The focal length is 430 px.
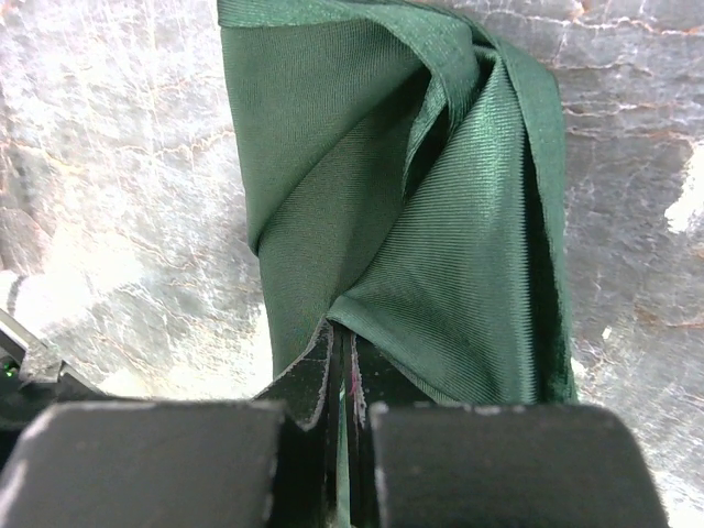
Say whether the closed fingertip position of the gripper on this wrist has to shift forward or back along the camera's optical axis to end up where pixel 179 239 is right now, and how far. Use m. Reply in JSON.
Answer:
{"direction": "forward", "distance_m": 0.046}

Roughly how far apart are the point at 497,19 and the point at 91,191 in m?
0.205

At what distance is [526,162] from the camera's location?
0.095 m

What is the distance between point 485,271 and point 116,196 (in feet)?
0.600

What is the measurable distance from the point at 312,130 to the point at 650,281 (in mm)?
94

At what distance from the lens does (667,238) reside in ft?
0.324

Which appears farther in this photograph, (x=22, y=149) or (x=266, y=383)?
(x=22, y=149)

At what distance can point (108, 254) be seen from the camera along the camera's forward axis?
23.4 cm

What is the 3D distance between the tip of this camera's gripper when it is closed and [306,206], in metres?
0.043

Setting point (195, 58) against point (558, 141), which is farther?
point (195, 58)

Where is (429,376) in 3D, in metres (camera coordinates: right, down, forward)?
(0.022, 0.031, 0.119)

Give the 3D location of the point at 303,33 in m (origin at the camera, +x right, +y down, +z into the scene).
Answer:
(-0.012, -0.057, 0.106)

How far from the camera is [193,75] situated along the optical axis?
0.153 metres

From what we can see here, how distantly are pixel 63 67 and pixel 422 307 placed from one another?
193mm

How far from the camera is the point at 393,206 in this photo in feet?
0.416

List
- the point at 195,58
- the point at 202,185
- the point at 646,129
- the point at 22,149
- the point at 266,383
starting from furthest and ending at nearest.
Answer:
the point at 22,149, the point at 266,383, the point at 202,185, the point at 195,58, the point at 646,129

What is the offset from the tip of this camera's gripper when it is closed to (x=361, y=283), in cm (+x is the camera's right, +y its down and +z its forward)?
(0.5, -1.5, -1.7)

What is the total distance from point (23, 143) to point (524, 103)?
26.3 centimetres

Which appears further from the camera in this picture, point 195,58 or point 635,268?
point 195,58

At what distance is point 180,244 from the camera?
19.6 centimetres

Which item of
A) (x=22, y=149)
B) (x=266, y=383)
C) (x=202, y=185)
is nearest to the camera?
(x=202, y=185)

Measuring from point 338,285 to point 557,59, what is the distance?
0.088 m

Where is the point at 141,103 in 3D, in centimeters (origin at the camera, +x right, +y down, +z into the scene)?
(-8.5, -6.5, 17.3)

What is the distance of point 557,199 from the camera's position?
0.332 feet

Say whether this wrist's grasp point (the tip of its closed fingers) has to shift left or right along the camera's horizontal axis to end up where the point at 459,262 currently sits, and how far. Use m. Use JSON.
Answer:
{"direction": "right", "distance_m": 0.029}

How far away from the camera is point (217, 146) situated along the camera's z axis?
0.528 feet

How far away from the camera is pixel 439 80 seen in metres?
0.093
